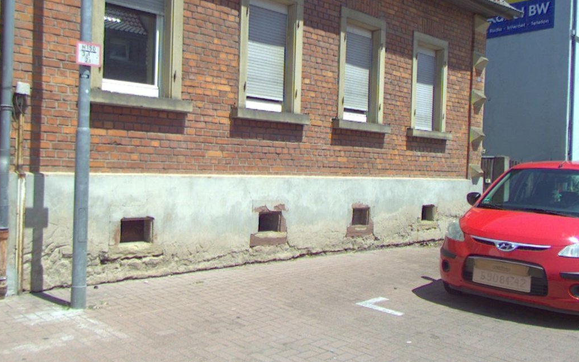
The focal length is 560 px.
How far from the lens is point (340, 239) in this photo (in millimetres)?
8886

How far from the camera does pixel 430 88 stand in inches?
439

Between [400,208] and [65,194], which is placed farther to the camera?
[400,208]

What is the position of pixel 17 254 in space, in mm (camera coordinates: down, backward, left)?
(688, -5071, 2612)

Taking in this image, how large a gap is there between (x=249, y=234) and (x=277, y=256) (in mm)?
652

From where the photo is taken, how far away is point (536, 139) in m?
16.9

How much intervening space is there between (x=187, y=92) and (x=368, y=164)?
3844mm

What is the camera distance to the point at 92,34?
5652 mm

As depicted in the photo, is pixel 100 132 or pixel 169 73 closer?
pixel 100 132

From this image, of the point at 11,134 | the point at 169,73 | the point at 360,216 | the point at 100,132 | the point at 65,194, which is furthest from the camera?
the point at 360,216

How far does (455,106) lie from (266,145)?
5323mm

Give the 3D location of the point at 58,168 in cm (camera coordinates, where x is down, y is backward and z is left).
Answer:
(-13, -547, 236)

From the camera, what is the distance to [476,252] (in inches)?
245

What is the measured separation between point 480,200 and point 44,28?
5208mm

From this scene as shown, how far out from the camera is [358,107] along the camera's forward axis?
949cm

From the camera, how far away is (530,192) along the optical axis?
7781 mm

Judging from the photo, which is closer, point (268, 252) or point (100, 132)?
point (100, 132)

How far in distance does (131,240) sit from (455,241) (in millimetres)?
3528

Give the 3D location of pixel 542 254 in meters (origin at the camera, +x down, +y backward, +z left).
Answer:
(0.66, -5.78, -2.33)

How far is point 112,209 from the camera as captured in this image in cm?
587

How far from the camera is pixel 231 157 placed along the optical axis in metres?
7.25

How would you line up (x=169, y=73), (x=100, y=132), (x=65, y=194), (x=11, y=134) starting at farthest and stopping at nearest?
1. (x=169, y=73)
2. (x=100, y=132)
3. (x=65, y=194)
4. (x=11, y=134)

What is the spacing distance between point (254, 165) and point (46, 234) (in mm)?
3063
